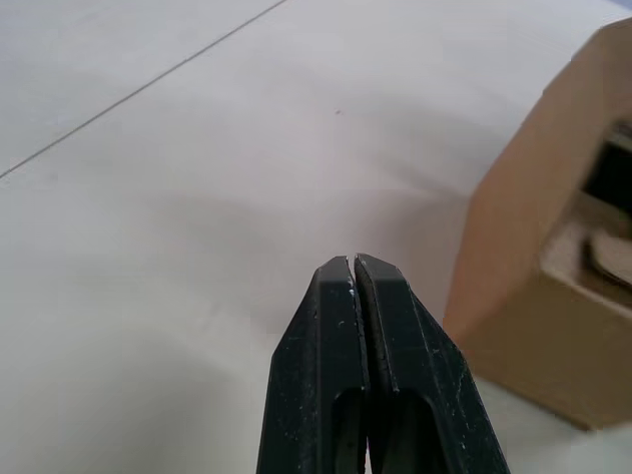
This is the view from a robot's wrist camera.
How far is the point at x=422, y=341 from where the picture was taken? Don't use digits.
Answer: Six centimetres
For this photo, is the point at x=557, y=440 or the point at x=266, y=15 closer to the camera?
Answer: The point at x=557, y=440
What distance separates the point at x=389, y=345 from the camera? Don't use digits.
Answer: Six centimetres
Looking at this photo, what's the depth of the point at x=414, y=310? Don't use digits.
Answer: Seven centimetres
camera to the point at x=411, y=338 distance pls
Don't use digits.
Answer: Six centimetres
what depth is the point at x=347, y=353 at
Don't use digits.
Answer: Six centimetres
